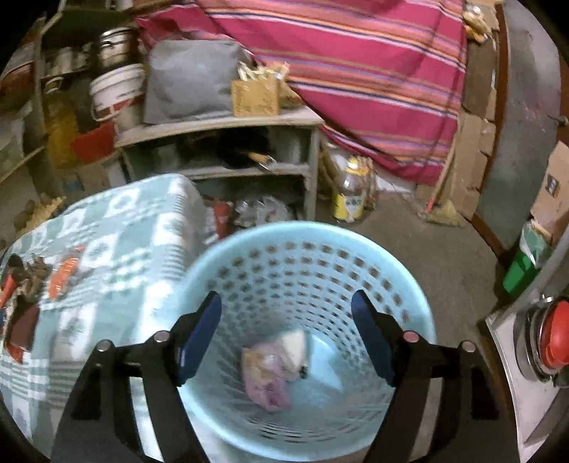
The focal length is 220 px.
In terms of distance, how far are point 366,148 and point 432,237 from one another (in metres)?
0.61

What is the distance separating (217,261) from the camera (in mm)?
227

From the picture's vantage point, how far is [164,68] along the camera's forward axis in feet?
1.76

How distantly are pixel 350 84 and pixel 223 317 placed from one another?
1.04 metres

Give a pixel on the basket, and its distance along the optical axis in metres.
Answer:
[356, 242], 0.253 metres

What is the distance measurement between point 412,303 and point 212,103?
793mm

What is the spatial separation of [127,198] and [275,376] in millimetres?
447

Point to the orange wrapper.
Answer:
(64, 274)

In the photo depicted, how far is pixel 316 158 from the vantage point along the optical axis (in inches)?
27.88

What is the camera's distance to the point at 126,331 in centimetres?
16.6

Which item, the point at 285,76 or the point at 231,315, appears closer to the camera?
the point at 231,315

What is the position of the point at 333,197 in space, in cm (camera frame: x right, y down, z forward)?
(23.3, -17.2, 102.6)

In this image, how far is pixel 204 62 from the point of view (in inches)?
21.23

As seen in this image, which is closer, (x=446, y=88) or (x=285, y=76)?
(x=285, y=76)

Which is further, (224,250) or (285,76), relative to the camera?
(285,76)

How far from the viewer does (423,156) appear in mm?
1068

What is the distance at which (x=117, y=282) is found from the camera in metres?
0.21

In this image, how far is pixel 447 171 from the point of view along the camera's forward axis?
1062 mm

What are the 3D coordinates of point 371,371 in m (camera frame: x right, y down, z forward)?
(0.111, 0.176, 0.225)
